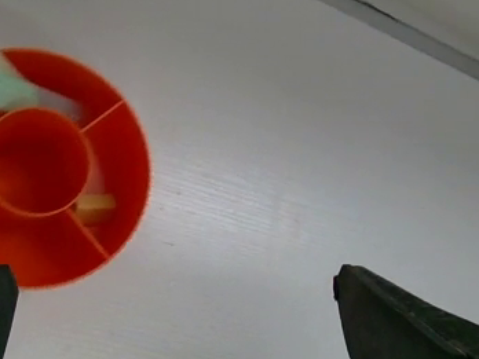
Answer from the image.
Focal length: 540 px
Input: If objects are stored in an array ordered by image column, with index 0 at the left, which gets index 0: the tan eraser @ [95, 205] or the pale green marker @ [0, 88]?
Output: The pale green marker
Input: Poking the pale green marker @ [0, 88] so it drifts toward the tan eraser @ [95, 205]: left or right side, as the camera sees it?
Output: Left
